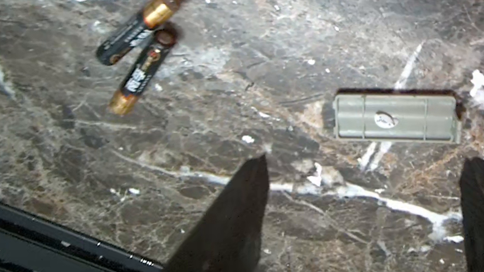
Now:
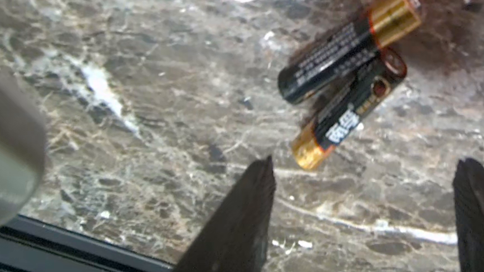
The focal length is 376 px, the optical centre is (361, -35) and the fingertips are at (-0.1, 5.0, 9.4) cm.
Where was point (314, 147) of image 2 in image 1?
[121, 97]
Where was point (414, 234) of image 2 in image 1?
[208, 178]
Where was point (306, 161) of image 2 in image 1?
[117, 108]
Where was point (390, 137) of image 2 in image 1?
[179, 96]
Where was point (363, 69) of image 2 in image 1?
[146, 41]
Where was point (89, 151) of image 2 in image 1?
out of view
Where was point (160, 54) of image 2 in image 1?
[30, 36]
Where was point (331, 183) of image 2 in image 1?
[146, 135]
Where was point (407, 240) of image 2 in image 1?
[205, 184]
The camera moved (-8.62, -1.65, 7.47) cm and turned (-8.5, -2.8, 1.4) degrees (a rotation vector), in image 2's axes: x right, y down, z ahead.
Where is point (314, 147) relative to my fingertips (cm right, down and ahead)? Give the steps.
In image 1: (121, 97)
Lens distortion: small
Corrected for the turn = (121, 97) rotated by (8.5, 2.8, -1.4) degrees = (157, 39)
Parallax in x = 157 - 314 = -157 px
Pixels from centre = 157 - 361 = -204 px
Depth = (focal length * move right - pixels from centre * move ahead) / parallax = (376 * (-8.62) - (-204) * 7.47) / (-157) = (-3241.12 - (-1523.88)) / (-157) = -1717.24 / (-157) = 10.9 cm
Right of the camera ~ -1.4 cm
Down from the camera ~ 5.0 cm
Offset = (right, down, depth) - fingertips = (-1.4, 5.0, 10.9) - (-0.1, 5.0, 9.4) = (-1.3, 0.0, 1.5) cm
Between the fingers? maybe
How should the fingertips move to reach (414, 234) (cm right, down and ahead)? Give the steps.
In image 1: (208, 178)
Lens distortion: small
Corrected for the turn = (208, 178) rotated by (8.5, 2.8, -1.4) degrees = (243, 110)
Parallax in x = 243 - 414 = -171 px
Pixels from centre = 243 - 361 = -118 px
Depth = (focal length * move right - pixels from centre * move ahead) / parallax = (376 * (-8.62) - (-118) * 7.47) / (-171) = (-3241.12 - (-881.46)) / (-171) = -2359.66 / (-171) = 13.8 cm
Right of the camera ~ 1.9 cm
Down from the camera ~ 9.3 cm
Offset = (right, down, depth) - fingertips = (1.9, 9.3, 13.8) - (-0.1, 5.0, 9.4) = (2.0, 4.3, 4.4) cm
Between the fingers? no
